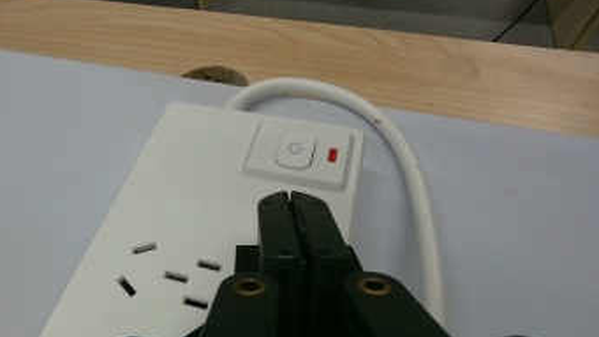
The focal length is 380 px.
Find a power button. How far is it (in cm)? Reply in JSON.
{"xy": [295, 154], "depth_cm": 14.5}
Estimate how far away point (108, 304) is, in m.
0.118
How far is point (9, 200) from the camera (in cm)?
17.3
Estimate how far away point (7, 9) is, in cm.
30.8
